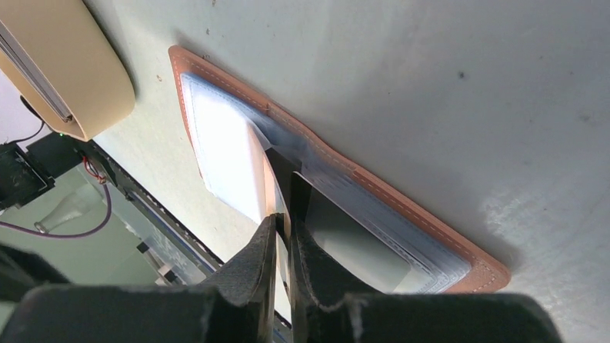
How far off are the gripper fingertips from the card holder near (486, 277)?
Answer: Estimated at 80 mm.
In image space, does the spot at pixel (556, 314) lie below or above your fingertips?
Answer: The spot at pixel (556, 314) appears below the fingertips in the photo.
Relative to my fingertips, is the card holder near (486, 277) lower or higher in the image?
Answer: The card holder near (486, 277) is lower in the image.
